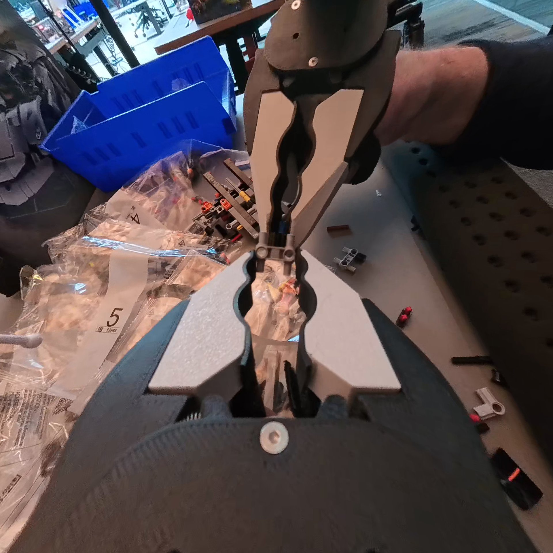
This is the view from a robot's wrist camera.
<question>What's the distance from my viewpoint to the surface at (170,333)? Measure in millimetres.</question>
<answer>Maybe 79 mm.</answer>
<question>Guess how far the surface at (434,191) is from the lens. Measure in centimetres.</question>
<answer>The depth is 22.7 cm.</answer>
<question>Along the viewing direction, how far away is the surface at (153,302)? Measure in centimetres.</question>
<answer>It's roughly 23.0 cm from the lens.</answer>
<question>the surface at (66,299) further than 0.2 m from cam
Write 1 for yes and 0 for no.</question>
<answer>1</answer>
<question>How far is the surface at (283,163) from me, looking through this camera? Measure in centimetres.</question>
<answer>15.2 cm or so.</answer>
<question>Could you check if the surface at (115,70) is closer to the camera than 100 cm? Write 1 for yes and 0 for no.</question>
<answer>0</answer>
